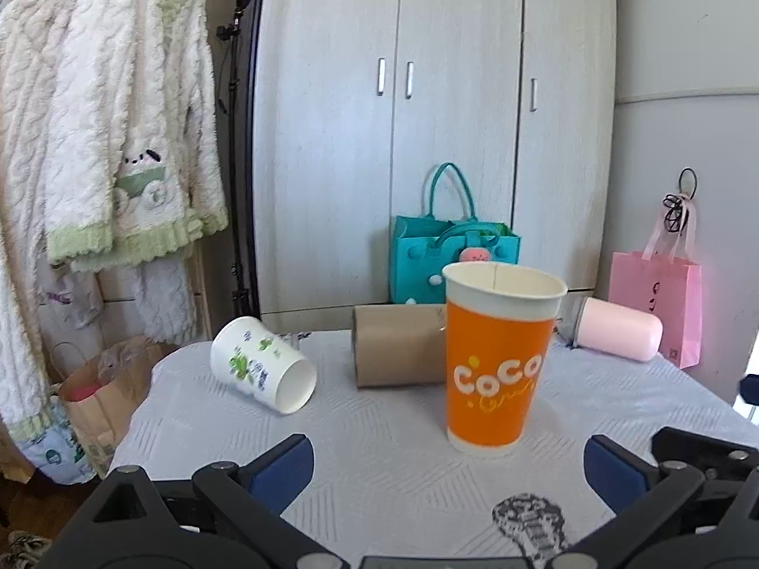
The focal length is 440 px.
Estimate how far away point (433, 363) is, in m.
0.40
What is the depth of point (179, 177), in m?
0.67
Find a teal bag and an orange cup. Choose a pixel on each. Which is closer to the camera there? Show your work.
Teal bag: pixel (424, 244), depth: about 92.8 cm
Orange cup: pixel (501, 307), depth: about 26.8 cm
Compare the depths: 26.8 < 92.8
Closer to the camera: orange cup
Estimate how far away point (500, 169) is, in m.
1.12
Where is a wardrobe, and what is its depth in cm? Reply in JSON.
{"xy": [381, 81], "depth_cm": 92.9}
